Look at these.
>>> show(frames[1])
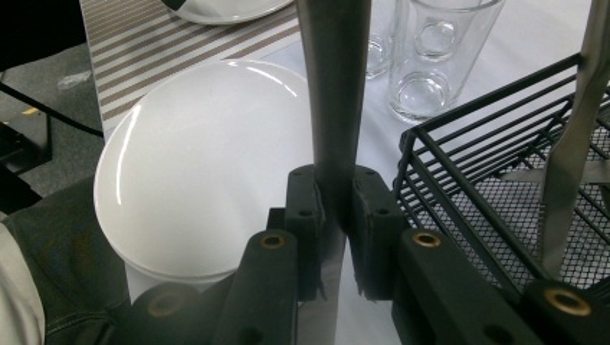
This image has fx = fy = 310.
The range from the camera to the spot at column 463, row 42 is 0.185 meters.
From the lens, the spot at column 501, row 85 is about 0.270 meters away.
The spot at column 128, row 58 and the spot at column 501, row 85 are 0.394 meters apart.
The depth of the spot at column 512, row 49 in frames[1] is 0.288 meters.
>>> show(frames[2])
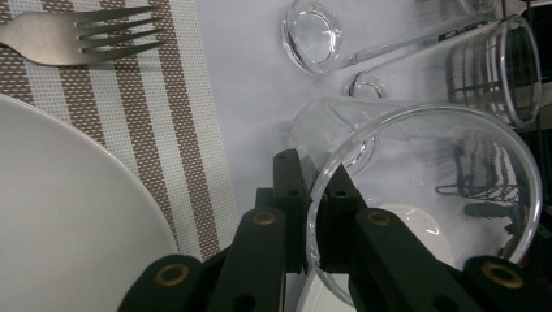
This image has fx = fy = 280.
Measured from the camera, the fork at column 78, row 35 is 0.131 meters away.
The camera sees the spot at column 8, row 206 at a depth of 0.117 meters.
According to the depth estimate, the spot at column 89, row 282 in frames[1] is 0.357 meters from the camera.
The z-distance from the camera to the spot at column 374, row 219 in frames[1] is 0.075 meters.
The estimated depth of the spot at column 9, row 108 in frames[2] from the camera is 0.105 meters.
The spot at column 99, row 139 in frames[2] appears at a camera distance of 0.136 meters.
